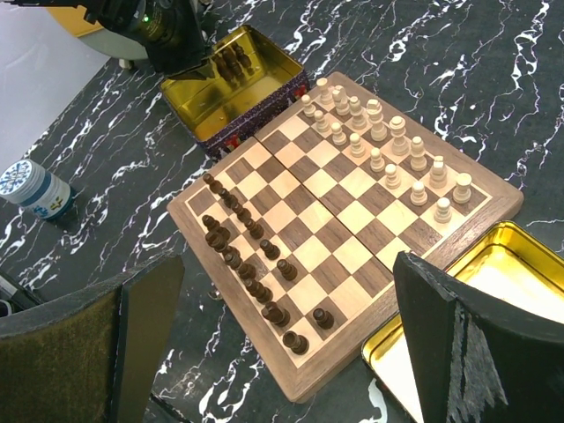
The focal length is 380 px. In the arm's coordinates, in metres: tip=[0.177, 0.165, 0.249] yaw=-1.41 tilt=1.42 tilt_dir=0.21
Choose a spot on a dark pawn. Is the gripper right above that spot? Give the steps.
Dark pawn: at (295, 341)
Where the gripper would land: (376, 362)
Gap right in the picture ~ -0.061 m
Gap up in the picture ~ 0.013 m
Picture right, in the arm's axes = (cos(yaw), sin(yaw)) = (cos(-1.41), sin(-1.41)) = (0.160, -0.987)
Picture up, in the arm's axes = (-sin(yaw), cos(yaw)) = (0.987, 0.160)
Move = gap right * picture right + gap up * picture up = -0.061 * (0.160, -0.987) + 0.013 * (0.987, 0.160) = (0.003, 0.062) m
Goal = tip + move = (0.177, 0.165) + (0.003, 0.062) = (0.180, 0.227) m
Length of the move = sqrt(0.003**2 + 0.062**2) = 0.062 m
Lined up (within 0.02 m)? 0.062 >= 0.02, so no
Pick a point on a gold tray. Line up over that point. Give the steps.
Gold tray: at (508, 266)
Where the gripper would land: (376, 362)
Gap right in the picture ~ 0.127 m
Gap up in the picture ~ 0.074 m
Picture right, in the arm's axes = (cos(yaw), sin(yaw)) = (cos(-1.41), sin(-1.41)) = (0.160, -0.987)
Picture up, in the arm's axes = (-sin(yaw), cos(yaw)) = (0.987, 0.160)
Move = gap right * picture right + gap up * picture up = 0.127 * (0.160, -0.987) + 0.074 * (0.987, 0.160) = (0.093, -0.114) m
Goal = tip + move = (0.177, 0.165) + (0.093, -0.114) = (0.270, 0.051) m
Length of the move = sqrt(0.093**2 + (-0.114)**2) = 0.147 m
Lined up before the move (within 0.02 m)? 0.147 >= 0.02, so no
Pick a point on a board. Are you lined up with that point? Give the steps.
Board: at (339, 222)
Where the gripper would land: (376, 362)
Gap right in the picture ~ -0.022 m
Gap up in the picture ~ 0.135 m
Picture right, in the arm's axes = (cos(yaw), sin(yaw)) = (cos(-1.41), sin(-1.41)) = (0.160, -0.987)
Picture up, in the arm's axes = (-sin(yaw), cos(yaw)) = (0.987, 0.160)
Move = gap right * picture right + gap up * picture up = -0.022 * (0.160, -0.987) + 0.135 * (0.987, 0.160) = (0.130, 0.043) m
Goal = tip + move = (0.177, 0.165) + (0.130, 0.043) = (0.307, 0.208) m
Length of the move = sqrt(0.130**2 + 0.043**2) = 0.137 m
Lined up (within 0.02 m)? 0.137 >= 0.02, so no
